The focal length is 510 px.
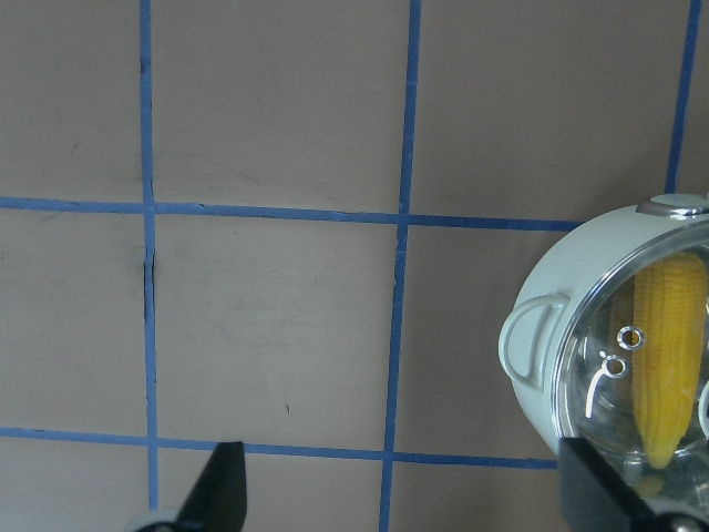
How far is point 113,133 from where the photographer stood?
18.58 inches

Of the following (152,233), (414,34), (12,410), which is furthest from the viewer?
(12,410)

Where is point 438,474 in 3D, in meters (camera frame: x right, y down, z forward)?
(0.079, 0.210, 0.512)

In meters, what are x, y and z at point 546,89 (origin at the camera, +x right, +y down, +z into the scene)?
(0.166, -0.156, 0.454)

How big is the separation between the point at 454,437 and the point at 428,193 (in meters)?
0.240

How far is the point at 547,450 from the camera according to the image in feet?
1.656

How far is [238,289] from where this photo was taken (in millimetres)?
490

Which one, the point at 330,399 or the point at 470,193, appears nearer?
the point at 470,193

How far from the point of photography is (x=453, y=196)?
18.54 inches

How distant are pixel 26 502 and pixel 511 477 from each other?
0.503 m

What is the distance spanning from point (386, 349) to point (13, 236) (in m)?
0.374

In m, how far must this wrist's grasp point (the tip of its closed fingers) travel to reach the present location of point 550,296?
0.245

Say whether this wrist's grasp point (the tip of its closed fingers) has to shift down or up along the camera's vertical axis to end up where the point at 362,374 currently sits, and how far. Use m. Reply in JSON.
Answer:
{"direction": "down", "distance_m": 0.048}

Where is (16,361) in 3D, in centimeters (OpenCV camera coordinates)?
(-34.3, 9.7, 50.9)

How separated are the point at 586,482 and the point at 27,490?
1.966ft

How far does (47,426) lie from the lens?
0.519 meters

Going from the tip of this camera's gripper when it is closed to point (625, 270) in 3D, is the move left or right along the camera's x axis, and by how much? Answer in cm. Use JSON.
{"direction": "right", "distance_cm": 16.7}

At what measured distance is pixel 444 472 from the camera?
51.2cm

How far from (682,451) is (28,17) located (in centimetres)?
68.6

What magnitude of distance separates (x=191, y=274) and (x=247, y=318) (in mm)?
68

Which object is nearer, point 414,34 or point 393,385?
point 414,34

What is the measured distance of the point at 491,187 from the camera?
46.9cm

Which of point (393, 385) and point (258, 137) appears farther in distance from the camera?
point (393, 385)

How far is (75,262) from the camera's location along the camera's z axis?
492mm

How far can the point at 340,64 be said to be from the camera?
17.97 inches

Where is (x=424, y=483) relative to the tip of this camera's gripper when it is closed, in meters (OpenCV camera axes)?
(0.054, 0.161, 0.354)

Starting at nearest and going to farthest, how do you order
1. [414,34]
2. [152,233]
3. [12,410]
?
[414,34]
[152,233]
[12,410]
